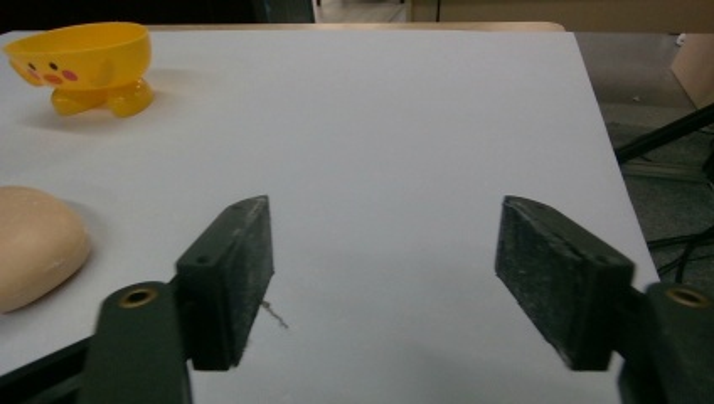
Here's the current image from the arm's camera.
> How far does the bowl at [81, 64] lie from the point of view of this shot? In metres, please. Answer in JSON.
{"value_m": 0.264}
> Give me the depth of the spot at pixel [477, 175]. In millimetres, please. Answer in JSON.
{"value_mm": 197}
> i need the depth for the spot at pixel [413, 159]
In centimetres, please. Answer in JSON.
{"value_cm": 21.4}
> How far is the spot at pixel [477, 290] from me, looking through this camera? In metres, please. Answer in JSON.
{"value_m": 0.143}
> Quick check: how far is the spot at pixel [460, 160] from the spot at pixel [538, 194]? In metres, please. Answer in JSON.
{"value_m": 0.045}
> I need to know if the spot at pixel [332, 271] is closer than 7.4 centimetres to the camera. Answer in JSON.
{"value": false}
